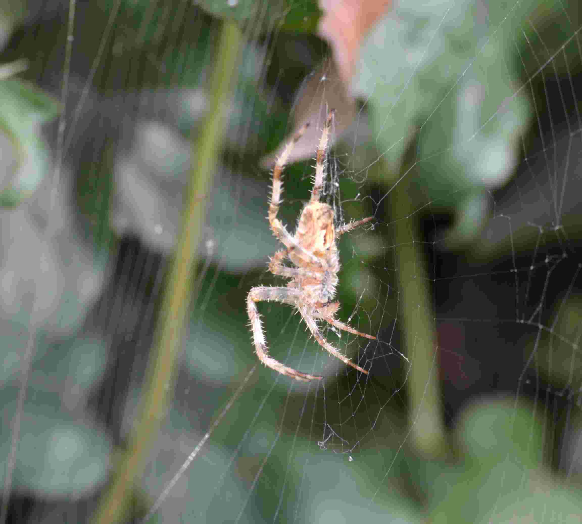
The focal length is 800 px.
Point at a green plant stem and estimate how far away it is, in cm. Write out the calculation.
Location: (418, 327)
Edges: (402, 180), (432, 455)
Apparent size = sqrt((432 - 402)^2 + (455 - 180)^2) = 277 px
Actual size: about 3.6 cm
Distance = focal length * actual size / apparent size = 800 * 3.6 / 277 = 10.4 cm
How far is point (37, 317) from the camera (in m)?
0.126
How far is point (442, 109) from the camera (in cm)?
9.2
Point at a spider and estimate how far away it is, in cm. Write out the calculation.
Location: (305, 260)
Edges: (298, 379), (330, 111)
Apparent size = sqrt((330 - 298)^2 + (379 - 111)^2) = 270 px
Actual size: about 3.4 cm
Distance = focal length * actual size / apparent size = 800 * 3.4 / 270 = 10.1 cm
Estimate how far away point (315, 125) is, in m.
0.096
